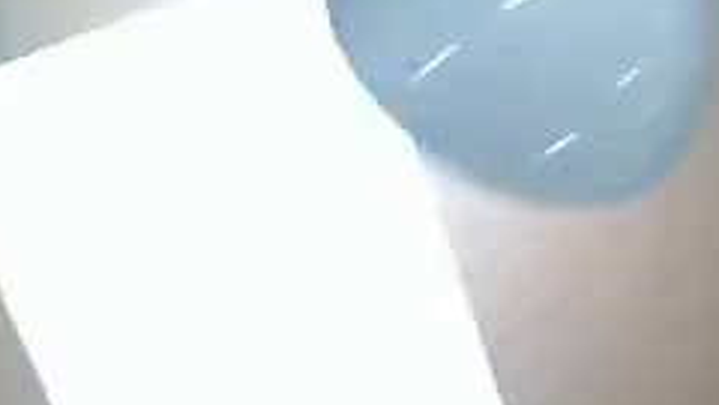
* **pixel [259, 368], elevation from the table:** 0.0 centimetres
